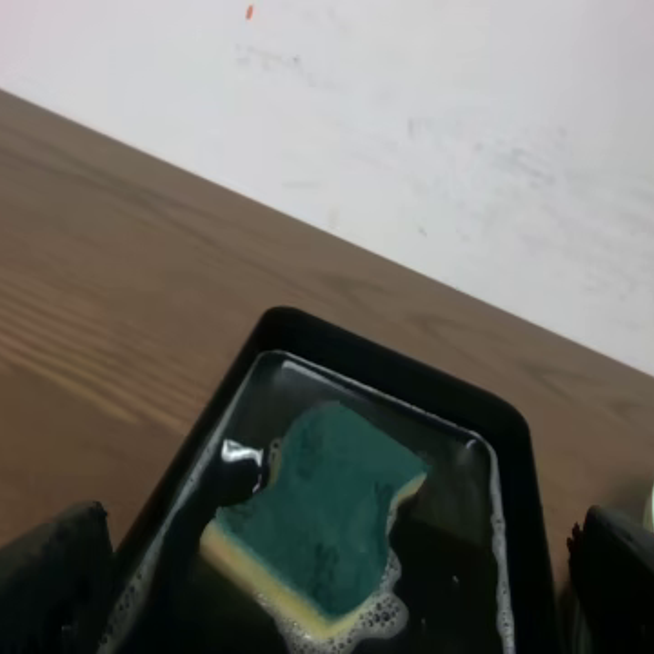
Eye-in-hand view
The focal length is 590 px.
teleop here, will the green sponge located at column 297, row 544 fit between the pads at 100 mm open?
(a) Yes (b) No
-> (a) Yes
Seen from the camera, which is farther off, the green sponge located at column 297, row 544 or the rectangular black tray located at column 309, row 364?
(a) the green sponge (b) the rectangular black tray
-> (b) the rectangular black tray
